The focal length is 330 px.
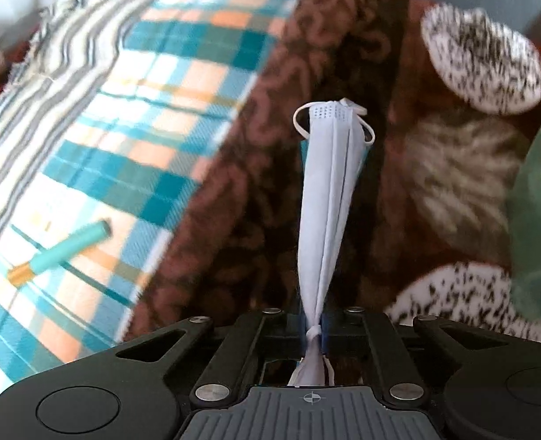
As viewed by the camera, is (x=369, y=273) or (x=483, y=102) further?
(x=483, y=102)

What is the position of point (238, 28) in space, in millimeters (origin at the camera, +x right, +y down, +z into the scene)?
(-37, -193, 295)

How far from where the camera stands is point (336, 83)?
26.9 cm

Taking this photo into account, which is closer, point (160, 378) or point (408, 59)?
point (160, 378)

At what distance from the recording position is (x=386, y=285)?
194mm

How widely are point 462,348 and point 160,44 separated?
375mm

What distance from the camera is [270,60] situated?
234mm

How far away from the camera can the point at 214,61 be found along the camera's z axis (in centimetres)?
30.1

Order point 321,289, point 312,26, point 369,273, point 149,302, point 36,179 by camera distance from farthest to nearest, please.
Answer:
point 36,179
point 312,26
point 369,273
point 149,302
point 321,289

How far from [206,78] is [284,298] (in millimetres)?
223

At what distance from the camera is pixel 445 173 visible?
0.228 meters

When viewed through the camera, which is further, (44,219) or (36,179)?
(36,179)

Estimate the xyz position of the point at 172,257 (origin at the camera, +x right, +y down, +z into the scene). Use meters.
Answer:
(-0.058, 0.022, 0.190)

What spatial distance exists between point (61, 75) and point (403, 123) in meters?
0.438

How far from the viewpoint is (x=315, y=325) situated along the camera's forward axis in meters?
0.109

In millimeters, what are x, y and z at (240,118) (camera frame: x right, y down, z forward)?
(-21, -70, 220)

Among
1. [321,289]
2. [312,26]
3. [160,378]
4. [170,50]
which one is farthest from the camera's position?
[170,50]

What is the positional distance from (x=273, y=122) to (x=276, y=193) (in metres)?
0.049

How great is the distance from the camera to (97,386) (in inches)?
2.39

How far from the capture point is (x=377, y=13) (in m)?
0.266

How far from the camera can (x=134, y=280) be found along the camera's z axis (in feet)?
0.715

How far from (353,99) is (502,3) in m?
0.236

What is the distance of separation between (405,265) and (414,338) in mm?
120
